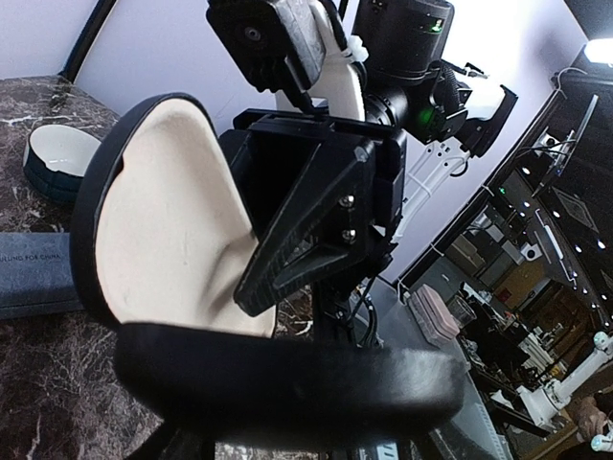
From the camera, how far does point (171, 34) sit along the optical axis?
2.013 ft

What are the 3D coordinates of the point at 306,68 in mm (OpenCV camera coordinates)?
(3, -72, 134)

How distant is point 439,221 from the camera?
2.559 feet

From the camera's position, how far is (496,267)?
4172 millimetres

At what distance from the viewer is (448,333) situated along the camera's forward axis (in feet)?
2.227

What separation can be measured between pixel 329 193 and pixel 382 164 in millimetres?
43

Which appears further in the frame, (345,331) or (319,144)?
(345,331)

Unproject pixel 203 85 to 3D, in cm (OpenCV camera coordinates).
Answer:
(-21.1, -32.4, 66.4)

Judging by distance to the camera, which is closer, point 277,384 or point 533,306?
point 277,384

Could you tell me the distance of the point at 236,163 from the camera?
156mm

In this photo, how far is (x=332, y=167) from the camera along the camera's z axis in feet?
0.454

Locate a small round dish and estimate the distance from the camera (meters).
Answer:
[57,158], 0.272 meters

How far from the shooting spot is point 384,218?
181mm

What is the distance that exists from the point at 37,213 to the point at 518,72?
0.970 meters

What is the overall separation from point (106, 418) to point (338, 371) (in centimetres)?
23.6

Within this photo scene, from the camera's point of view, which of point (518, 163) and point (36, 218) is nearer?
point (36, 218)

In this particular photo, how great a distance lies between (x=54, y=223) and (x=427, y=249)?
0.797 meters

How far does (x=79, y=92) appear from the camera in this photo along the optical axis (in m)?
0.557
